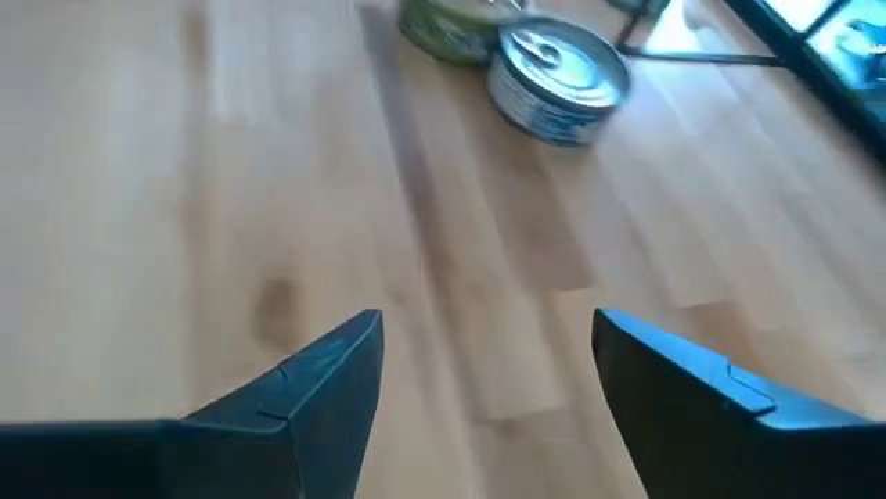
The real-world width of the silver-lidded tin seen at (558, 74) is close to 0.07 meters.
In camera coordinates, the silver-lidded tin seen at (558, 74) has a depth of 0.27 meters.
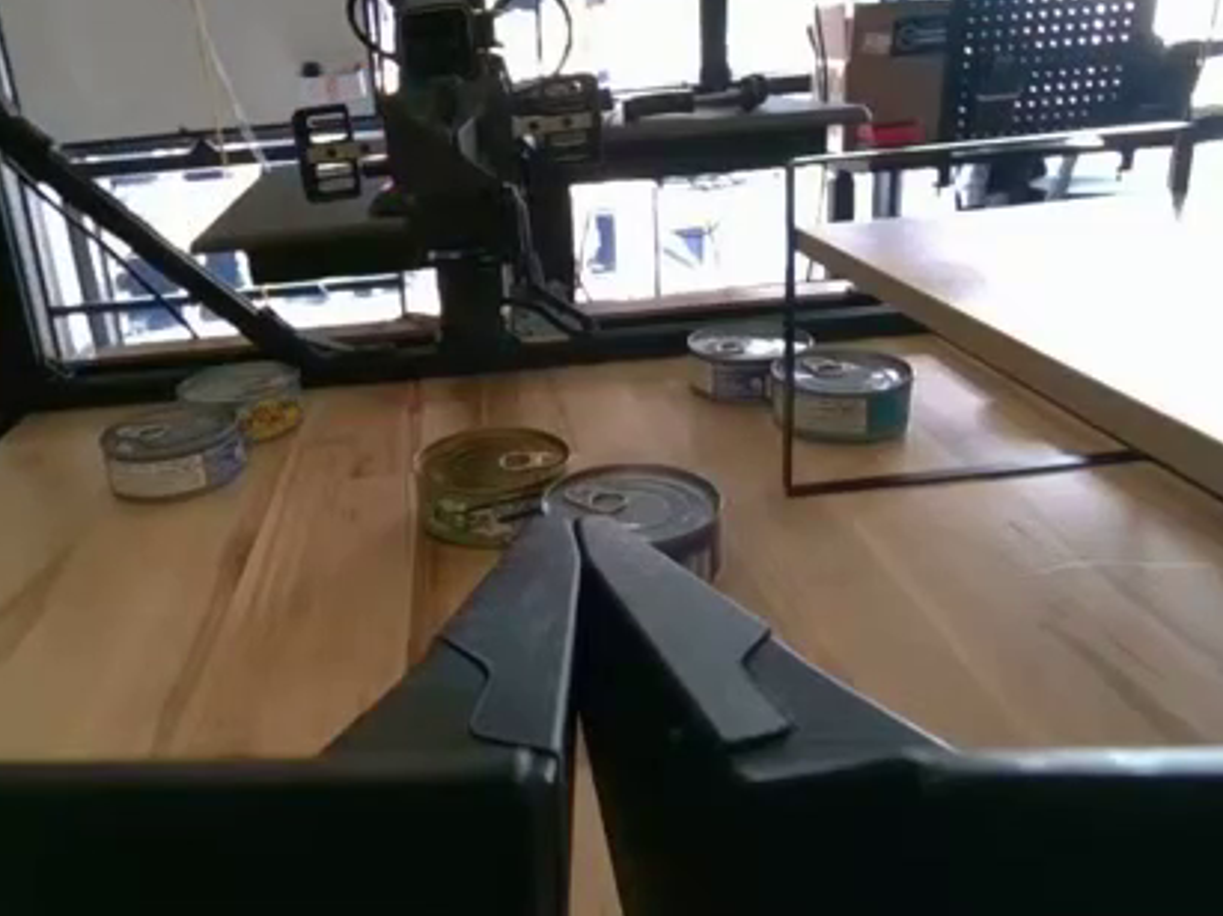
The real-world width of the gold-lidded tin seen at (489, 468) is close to 0.07 meters.
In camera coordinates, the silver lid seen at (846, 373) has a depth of 0.61 meters.
